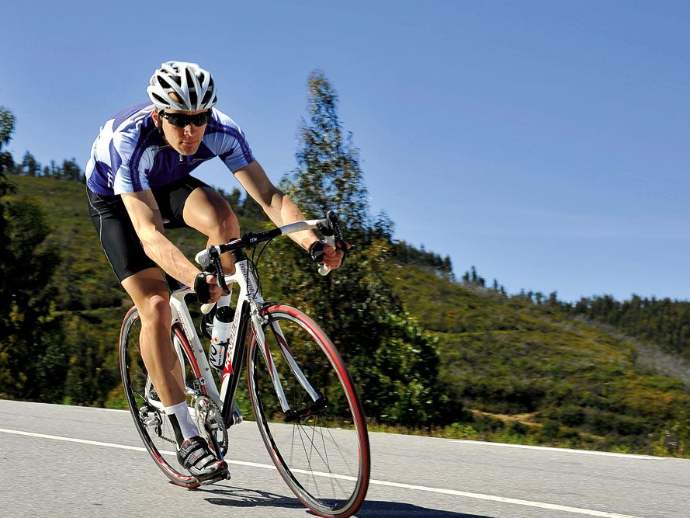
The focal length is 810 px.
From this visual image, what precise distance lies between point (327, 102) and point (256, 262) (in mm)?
24371

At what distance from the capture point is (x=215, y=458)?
408 centimetres

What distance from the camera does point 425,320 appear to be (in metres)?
79.5

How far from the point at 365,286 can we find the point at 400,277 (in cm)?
152

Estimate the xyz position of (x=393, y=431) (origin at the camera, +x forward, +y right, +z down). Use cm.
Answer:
(1051, 63, 223)

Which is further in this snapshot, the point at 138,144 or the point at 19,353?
the point at 19,353

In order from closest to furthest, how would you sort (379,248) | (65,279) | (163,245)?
(163,245)
(379,248)
(65,279)

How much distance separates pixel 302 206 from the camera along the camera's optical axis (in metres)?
27.6

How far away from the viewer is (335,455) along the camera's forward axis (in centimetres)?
366

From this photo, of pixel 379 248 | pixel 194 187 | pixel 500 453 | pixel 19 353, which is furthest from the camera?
pixel 19 353

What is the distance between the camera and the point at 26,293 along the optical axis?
112 ft

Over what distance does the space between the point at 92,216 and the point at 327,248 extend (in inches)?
65.6

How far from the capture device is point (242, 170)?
4370mm

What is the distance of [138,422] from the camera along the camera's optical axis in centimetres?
517

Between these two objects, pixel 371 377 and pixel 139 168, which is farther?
pixel 371 377

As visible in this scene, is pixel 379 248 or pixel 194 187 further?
pixel 379 248

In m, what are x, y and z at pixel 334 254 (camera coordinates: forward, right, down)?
(3.82, -0.05, -0.02)

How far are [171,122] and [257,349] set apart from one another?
1.18 meters

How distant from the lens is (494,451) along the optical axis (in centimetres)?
643

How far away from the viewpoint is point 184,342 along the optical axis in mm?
4517

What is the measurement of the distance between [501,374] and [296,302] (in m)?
52.4

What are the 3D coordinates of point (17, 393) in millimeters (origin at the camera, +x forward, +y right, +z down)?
(36433, -14734, 6039)

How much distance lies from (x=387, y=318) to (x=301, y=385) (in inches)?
929
